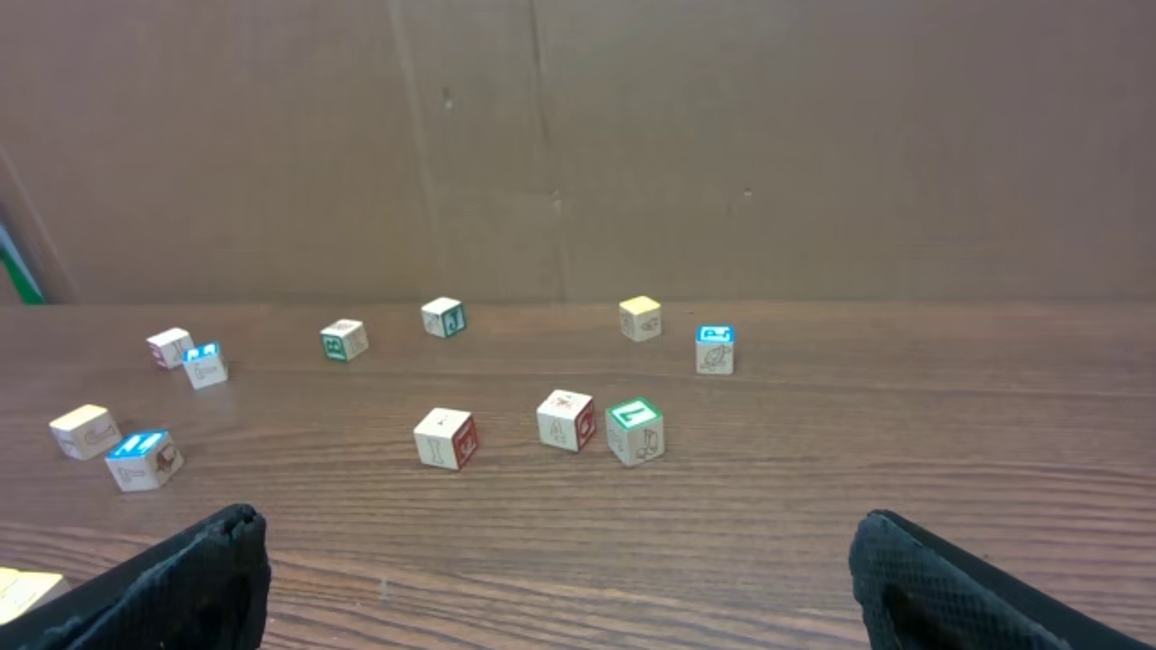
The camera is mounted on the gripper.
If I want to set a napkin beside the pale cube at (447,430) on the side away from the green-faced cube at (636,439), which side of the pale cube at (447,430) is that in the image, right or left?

left

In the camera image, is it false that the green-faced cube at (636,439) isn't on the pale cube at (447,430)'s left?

no

